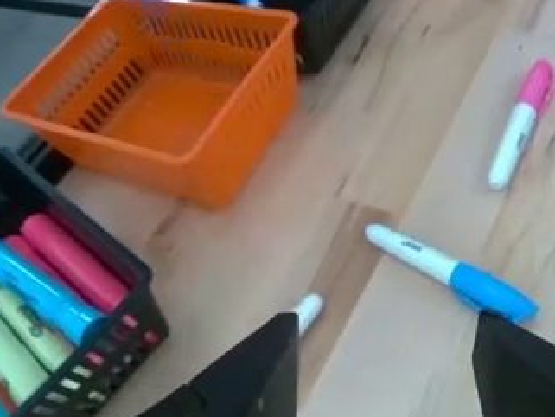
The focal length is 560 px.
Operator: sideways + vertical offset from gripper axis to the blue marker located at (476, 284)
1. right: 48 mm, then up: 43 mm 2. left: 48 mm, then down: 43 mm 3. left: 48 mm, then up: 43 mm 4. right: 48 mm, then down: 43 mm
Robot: 4.
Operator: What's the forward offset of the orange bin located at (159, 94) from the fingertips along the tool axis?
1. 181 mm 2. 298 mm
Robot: 2.
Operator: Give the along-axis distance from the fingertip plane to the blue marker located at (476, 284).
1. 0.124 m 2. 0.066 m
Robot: 1.
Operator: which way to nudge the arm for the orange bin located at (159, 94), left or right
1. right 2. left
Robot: 2.
